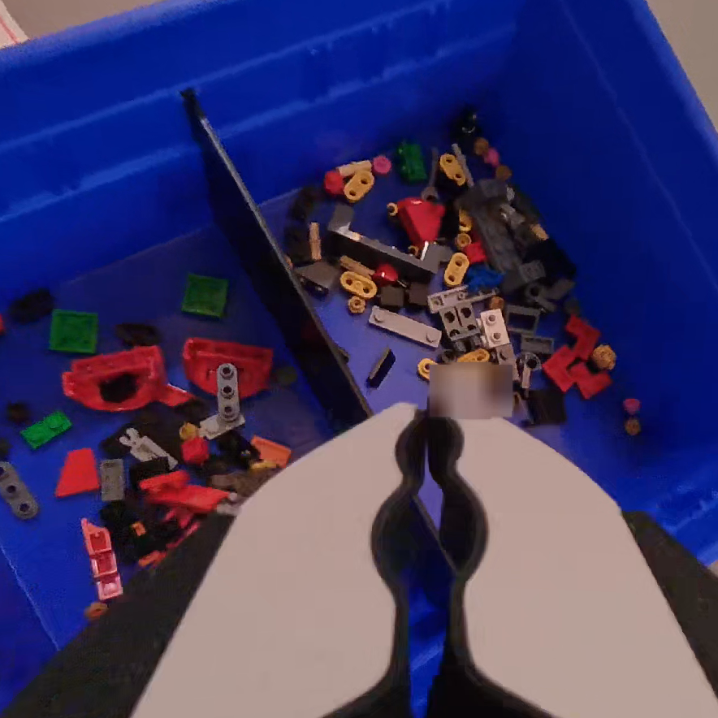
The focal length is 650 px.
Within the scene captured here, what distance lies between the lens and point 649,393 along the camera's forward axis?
0.283 meters

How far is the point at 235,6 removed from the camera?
209 millimetres

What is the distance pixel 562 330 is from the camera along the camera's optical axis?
0.304m

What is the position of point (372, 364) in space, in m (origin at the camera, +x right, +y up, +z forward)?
(0.008, -0.005, 0.290)

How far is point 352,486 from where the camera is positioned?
99 mm

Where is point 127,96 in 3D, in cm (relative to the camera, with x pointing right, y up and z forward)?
(-6.6, 7.5, 21.9)

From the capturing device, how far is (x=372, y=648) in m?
0.071

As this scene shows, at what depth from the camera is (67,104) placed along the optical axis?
21.1cm

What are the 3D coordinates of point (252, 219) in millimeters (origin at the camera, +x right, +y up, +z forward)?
(-32, 42, 225)

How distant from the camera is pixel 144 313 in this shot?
0.924 feet

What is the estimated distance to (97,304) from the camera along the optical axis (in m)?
0.280

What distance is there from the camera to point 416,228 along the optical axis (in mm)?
291
